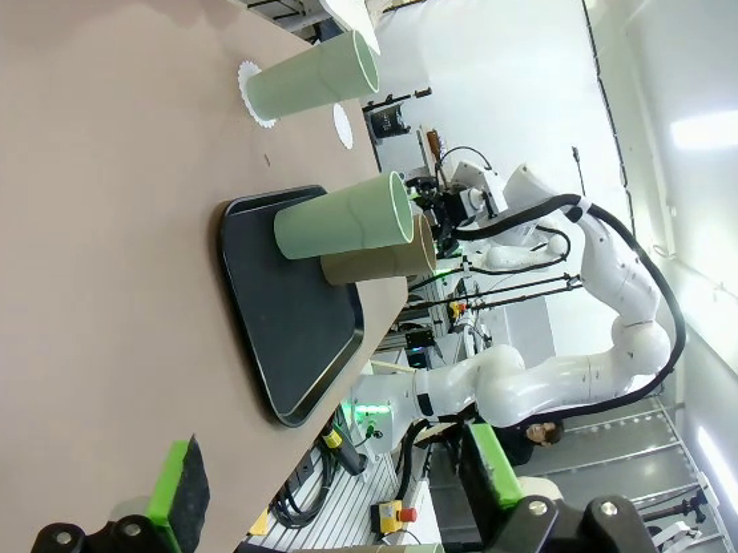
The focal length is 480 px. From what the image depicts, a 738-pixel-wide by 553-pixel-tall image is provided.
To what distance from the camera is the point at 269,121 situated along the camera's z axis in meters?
0.629

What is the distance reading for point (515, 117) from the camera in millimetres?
3248

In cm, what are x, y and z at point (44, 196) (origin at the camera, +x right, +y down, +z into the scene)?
(-22.3, -5.6, 27.6)

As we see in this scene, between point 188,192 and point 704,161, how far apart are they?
353.0cm

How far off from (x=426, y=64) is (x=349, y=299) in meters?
2.965

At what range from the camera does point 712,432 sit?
122.39 inches

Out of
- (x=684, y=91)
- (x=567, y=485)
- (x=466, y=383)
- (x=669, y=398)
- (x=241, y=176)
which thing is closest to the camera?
(x=241, y=176)

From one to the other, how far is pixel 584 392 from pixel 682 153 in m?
3.091

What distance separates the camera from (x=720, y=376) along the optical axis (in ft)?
9.810

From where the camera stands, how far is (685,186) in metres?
3.115

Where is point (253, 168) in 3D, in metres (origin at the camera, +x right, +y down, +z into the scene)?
(-0.141, -0.133, 0.570)

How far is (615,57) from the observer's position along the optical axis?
11.067 feet

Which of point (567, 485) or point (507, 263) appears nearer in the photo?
point (507, 263)

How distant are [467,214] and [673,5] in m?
3.084

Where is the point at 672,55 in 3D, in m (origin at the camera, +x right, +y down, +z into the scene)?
(2.214, -1.586, 2.740)

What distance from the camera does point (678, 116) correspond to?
294.1 cm

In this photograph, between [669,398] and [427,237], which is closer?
[427,237]

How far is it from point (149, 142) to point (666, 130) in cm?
392.4

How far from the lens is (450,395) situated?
3.343 ft

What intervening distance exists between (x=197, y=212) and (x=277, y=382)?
20.7 centimetres

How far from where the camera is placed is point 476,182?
85.8cm

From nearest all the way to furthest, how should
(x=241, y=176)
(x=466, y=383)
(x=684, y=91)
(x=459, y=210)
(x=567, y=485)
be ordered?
(x=241, y=176) < (x=459, y=210) < (x=466, y=383) < (x=684, y=91) < (x=567, y=485)

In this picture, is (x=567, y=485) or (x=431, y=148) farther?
(x=567, y=485)
